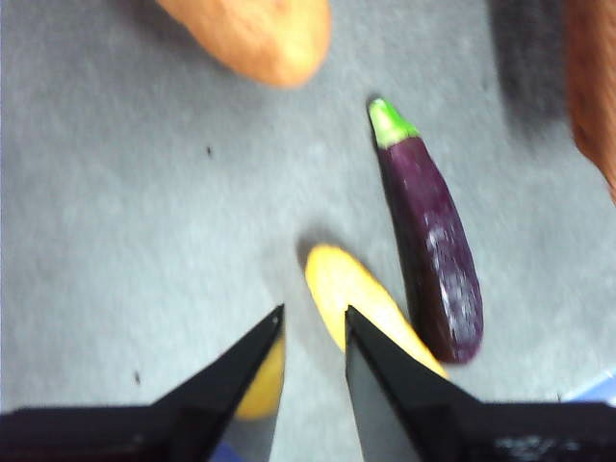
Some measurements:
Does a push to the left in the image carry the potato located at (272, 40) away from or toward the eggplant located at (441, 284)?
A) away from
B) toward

A

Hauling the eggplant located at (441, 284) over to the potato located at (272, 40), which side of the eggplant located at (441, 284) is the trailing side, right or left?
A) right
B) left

A

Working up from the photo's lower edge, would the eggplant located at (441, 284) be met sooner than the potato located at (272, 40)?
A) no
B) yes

B

